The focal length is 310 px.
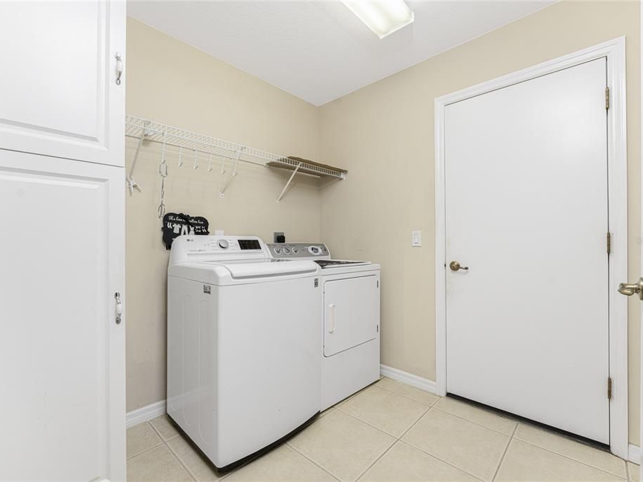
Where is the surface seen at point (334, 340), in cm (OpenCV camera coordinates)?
(9, 66, 204)

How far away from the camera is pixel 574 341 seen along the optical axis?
1.72 meters

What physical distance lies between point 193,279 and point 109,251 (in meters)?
0.55

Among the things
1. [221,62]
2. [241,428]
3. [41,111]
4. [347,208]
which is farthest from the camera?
[347,208]

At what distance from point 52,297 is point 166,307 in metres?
1.03

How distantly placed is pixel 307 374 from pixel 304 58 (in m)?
2.17

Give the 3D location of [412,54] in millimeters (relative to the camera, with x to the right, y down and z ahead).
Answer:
(654, -1351, 2235)

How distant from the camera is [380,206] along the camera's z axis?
8.42 feet

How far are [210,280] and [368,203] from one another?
159cm

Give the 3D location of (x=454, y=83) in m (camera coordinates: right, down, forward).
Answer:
(0.93, -1.10, 2.16)

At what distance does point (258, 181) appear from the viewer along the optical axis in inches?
99.1

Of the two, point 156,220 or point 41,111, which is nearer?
point 41,111

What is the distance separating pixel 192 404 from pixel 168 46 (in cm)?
218

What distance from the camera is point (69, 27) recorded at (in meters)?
0.99

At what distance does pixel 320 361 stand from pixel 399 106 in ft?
6.54

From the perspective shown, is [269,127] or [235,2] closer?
[235,2]

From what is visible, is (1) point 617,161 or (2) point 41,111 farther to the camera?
(1) point 617,161

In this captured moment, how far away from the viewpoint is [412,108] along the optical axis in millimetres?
2365

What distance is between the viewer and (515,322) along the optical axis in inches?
75.2

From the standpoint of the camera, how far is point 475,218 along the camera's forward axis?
2.06 m

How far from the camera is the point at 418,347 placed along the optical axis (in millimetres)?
2332

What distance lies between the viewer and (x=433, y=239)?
2248 mm

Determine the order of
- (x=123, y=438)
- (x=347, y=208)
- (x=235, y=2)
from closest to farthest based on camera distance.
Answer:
(x=123, y=438), (x=235, y=2), (x=347, y=208)
